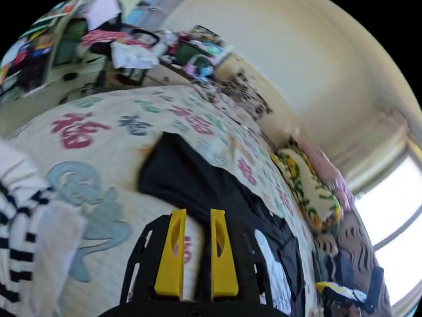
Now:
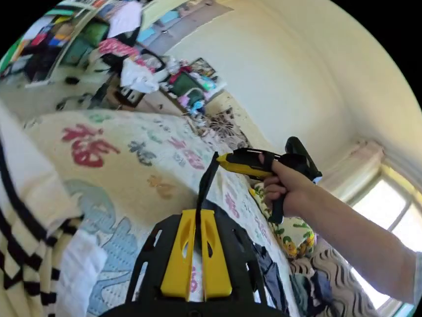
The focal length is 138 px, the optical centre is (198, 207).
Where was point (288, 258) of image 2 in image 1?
[313, 232]
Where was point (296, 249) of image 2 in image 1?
[321, 224]
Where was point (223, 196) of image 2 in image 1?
[235, 161]
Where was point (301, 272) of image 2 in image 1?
[325, 249]
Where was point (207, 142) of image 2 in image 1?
[220, 108]
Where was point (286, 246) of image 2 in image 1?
[311, 219]
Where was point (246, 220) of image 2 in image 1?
[264, 189]
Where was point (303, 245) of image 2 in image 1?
[329, 219]
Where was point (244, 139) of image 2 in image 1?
[262, 102]
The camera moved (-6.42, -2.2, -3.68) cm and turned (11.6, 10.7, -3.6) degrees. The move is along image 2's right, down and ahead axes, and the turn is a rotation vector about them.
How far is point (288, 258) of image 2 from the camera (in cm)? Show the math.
Match in image 1: (313, 232)
Lens distortion: too large to triangulate
Depth ≈ 134.8 cm
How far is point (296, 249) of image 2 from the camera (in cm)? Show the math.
Match in image 1: (321, 224)
Lens distortion: too large to triangulate
Depth ≈ 129.4 cm
